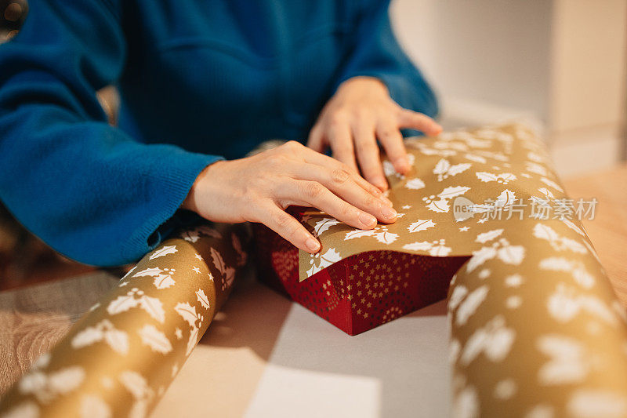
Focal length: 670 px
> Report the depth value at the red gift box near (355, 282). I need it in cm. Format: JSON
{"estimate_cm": 57.5}
